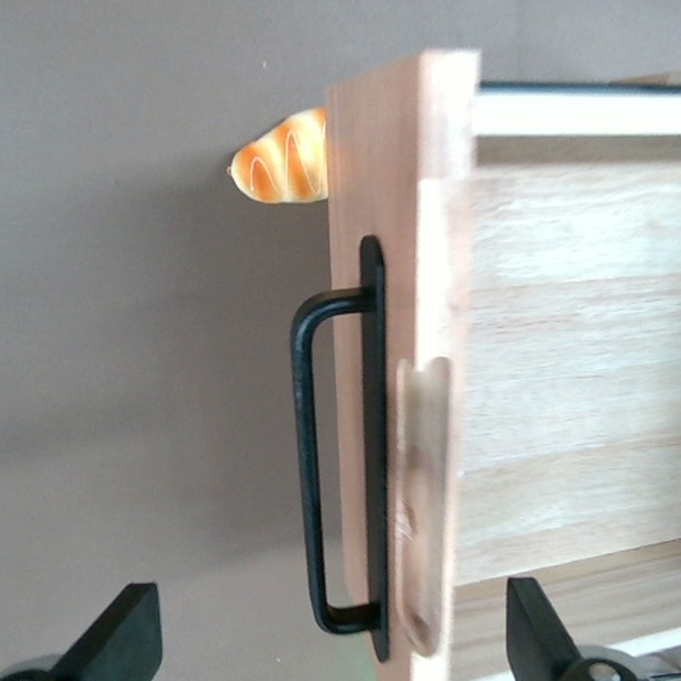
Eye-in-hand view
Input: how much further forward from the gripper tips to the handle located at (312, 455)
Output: Only counting the approach direction, the handle located at (312, 455) is forward of the fingertip plane by 0.079 meters.
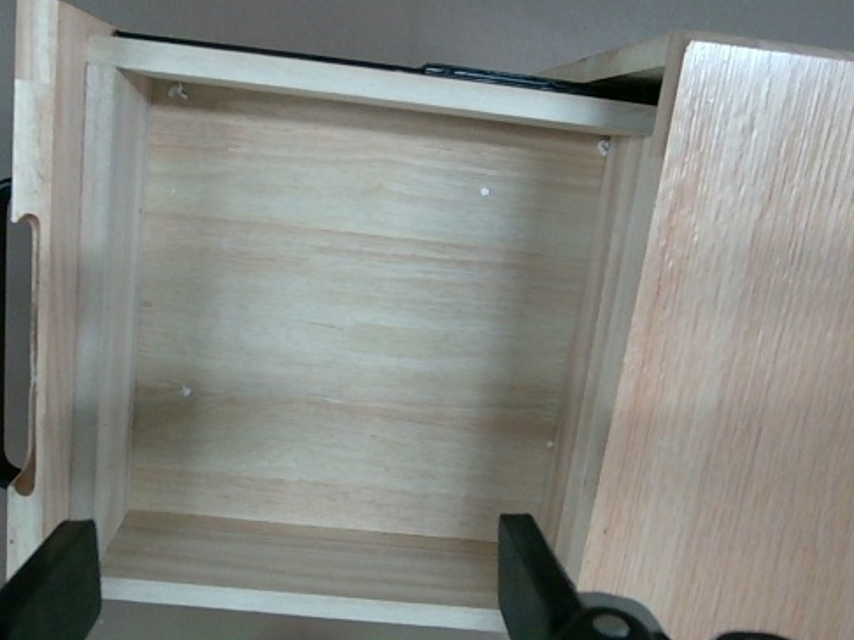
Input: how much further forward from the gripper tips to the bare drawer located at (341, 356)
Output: Only counting the approach direction, the bare drawer located at (341, 356) is forward of the fingertip plane by 0.240 meters.
